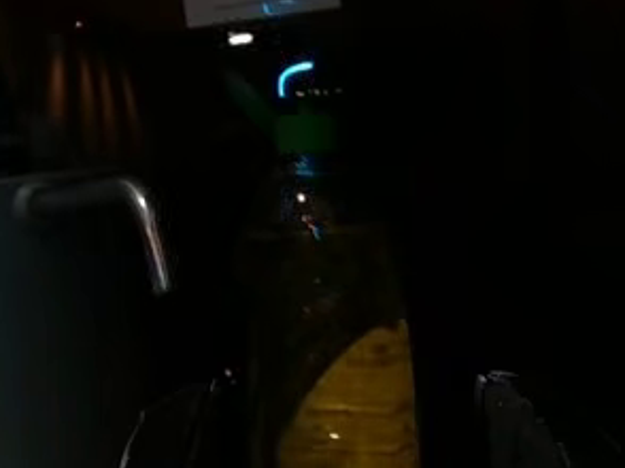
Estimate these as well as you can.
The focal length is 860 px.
<question>Say the depth of the yellow dish-soap bottle at [341, 458]. Measure in inches. A rough figure will do. Return JSON.</question>
<answer>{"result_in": 16}</answer>
<question>The point at [513, 396] or the point at [381, 366], farther from camera? Return JSON.</question>
<answer>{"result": "point at [381, 366]"}</answer>
<question>The yellow dish-soap bottle at [341, 458] to the point at [330, 135], how far? Measure in inches. A rough figure will do. Return JSON.</question>
<answer>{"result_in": 6}</answer>
<question>Is the point at [292, 320] in excess of 10 inches from the lens? Return JSON.</question>
<answer>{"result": true}</answer>
